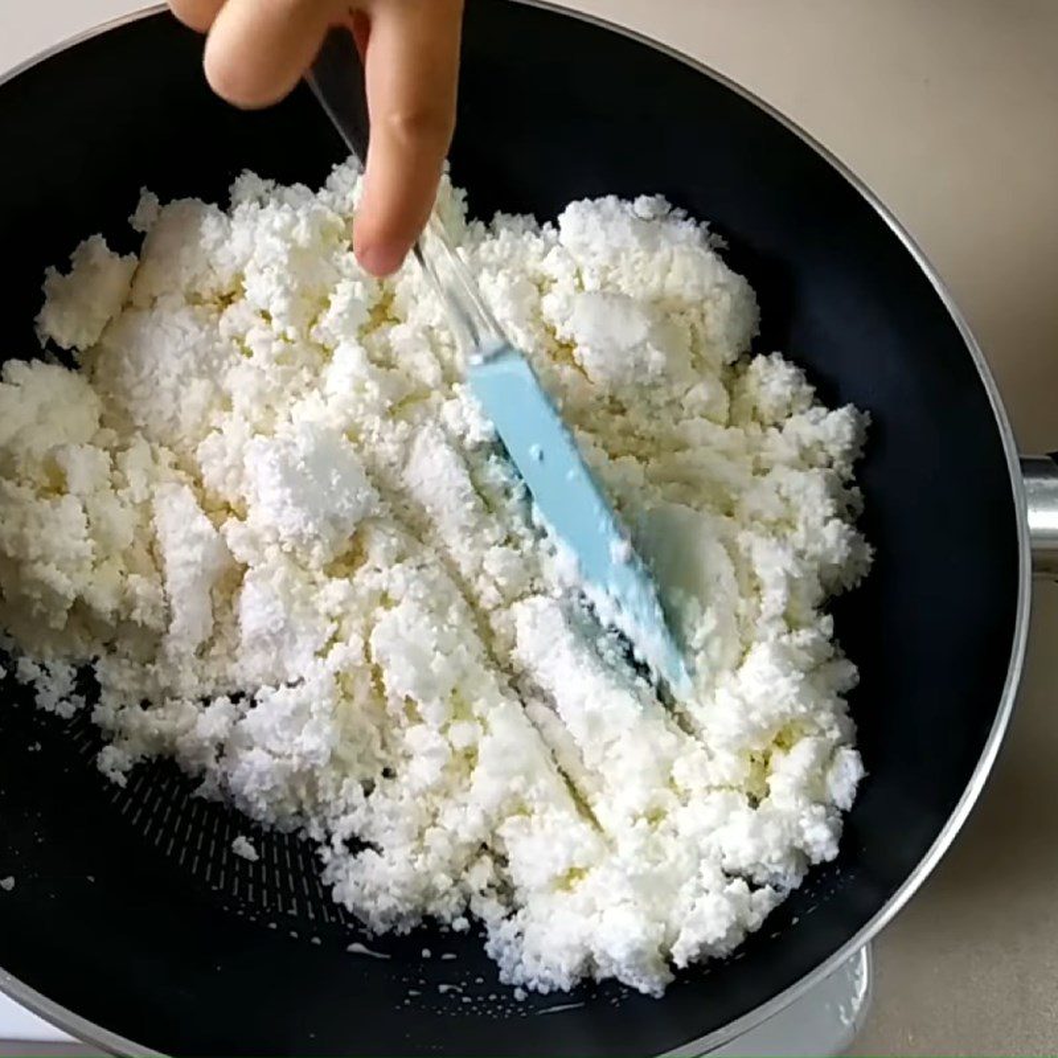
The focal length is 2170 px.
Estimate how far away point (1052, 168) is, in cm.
62.1
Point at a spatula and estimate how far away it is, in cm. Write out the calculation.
Position in the image: (523, 415)
Edges: (322, 50), (681, 696)
Size in the image = √((681 - 322)² + (696 - 50)²) = 739 px
Physical size ≈ 17.2 cm
Depth = focal length · physical size / size in the image = 2170 · 17.2 / 739 = 50.5 cm
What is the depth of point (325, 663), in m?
0.506
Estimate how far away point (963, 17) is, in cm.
63.5
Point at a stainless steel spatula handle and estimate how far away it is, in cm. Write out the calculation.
Position in the image: (433, 241)
Edges: (322, 48), (488, 352)
Size in the image = √((488 - 322)² + (352 - 48)²) = 346 px
Physical size ≈ 8.1 cm
Depth = focal length · physical size / size in the image = 2170 · 8.1 / 346 = 50.8 cm
